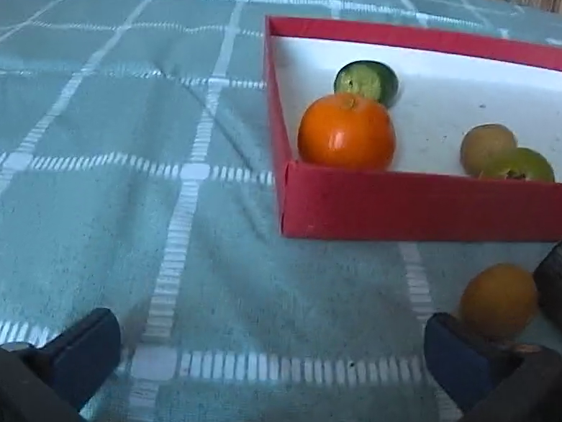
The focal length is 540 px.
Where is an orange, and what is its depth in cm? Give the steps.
Position in the image: (346, 131)
Edges: (299, 124), (395, 136)
Size in pixels = √((395 − 299)² + (136 − 124)²) = 97 px
True size ≈ 4.1 cm
Depth = focal length × true size ÷ size in pixels = 540 × 4.1 ÷ 97 = 22.8 cm
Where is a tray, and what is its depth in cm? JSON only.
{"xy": [525, 209], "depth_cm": 20.2}
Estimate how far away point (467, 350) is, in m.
0.116
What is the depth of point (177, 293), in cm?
17.8
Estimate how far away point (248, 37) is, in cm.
40.1
